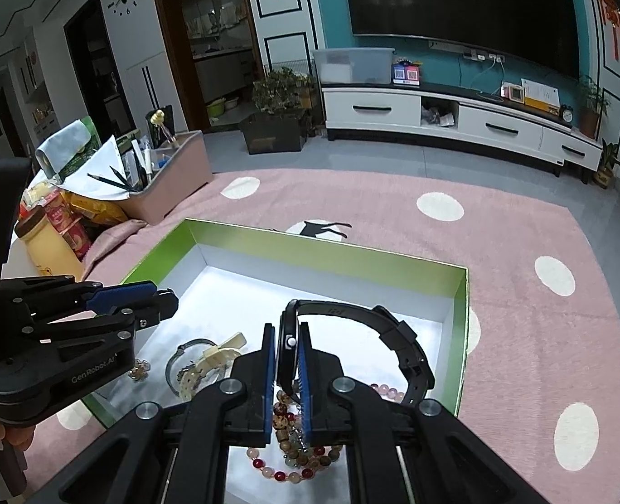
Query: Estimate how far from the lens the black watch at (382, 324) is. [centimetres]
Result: 13.0 centimetres
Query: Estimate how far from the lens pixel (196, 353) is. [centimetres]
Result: 23.3 centimetres
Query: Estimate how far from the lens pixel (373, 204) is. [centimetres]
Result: 38.7 centimetres
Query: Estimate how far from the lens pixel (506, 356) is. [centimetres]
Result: 19.5 centimetres
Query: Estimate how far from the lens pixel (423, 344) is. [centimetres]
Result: 21.9 centimetres
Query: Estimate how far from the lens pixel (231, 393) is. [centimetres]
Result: 7.1 centimetres
